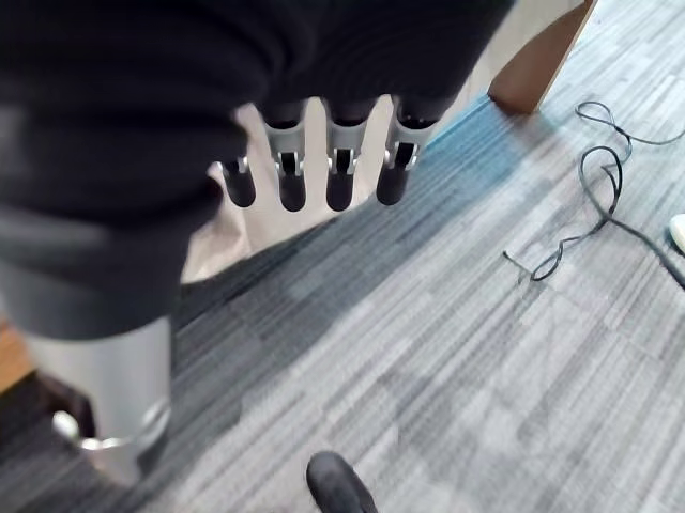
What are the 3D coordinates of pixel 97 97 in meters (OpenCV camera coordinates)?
(-0.039, -0.029, 0.055)

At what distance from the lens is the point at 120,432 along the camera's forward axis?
0.362 ft

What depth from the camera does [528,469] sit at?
595 mm

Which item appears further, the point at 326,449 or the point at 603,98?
the point at 603,98

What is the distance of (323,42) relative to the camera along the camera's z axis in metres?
0.07

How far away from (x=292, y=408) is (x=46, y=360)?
606 millimetres

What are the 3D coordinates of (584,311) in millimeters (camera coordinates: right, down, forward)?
(554, 80, 746)

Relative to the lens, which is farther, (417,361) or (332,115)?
(417,361)

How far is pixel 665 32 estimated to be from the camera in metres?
1.25

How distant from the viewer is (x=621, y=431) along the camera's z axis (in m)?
0.63

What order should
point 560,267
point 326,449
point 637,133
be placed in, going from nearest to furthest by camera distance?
point 326,449, point 560,267, point 637,133

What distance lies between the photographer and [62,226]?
6.6cm

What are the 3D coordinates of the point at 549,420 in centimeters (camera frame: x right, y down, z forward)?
(40.6, 27.5, 63.6)

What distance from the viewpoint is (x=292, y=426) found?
0.63m

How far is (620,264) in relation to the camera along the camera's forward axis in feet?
2.63

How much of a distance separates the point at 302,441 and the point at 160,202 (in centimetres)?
63.3

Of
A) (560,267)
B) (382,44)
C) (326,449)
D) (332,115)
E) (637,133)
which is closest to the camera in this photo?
(382,44)

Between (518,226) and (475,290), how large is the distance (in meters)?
0.23

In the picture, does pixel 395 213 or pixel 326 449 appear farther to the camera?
pixel 395 213

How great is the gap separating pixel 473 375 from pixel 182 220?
709 millimetres

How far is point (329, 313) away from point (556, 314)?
50.0cm

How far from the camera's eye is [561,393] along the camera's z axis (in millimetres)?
661

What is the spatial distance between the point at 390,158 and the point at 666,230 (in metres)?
1.08
